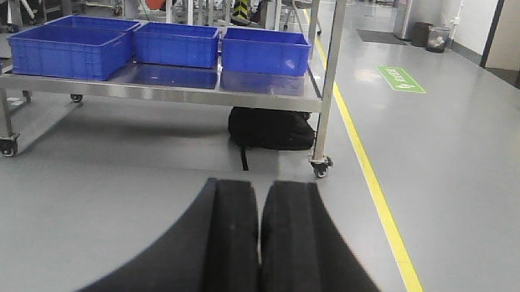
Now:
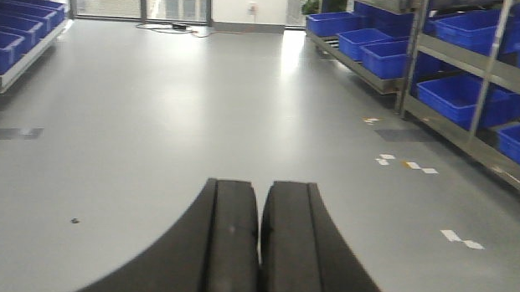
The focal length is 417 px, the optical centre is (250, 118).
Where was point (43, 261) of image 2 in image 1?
[17, 231]
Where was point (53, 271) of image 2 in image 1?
[27, 239]
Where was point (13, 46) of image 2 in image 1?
out of view
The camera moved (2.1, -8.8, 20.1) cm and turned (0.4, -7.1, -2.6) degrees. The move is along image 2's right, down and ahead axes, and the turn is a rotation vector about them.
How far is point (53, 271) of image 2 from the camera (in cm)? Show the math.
Same point in image 1: (27, 239)
Lens distortion: small
Without the rotation = (27, 239) rotated by (-0.4, 7.1, 2.6) degrees = (84, 227)
Parallax in y = 227 − 271 = -44 px
Pixels from centre = 227 − 118 = 109 px
Depth = (focal length × move down − pixels from centre × move ahead) ÷ parallax = (417 × (-8.8) − 109 × 20.1) ÷ (-44) = (-3669.6 − 2190.9) ÷ (-44) = -5860.5 ÷ (-44) = 133.2 cm
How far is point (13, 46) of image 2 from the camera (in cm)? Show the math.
Same point in image 1: out of view, so can't triangulate
Depth ≈ 277.3 cm
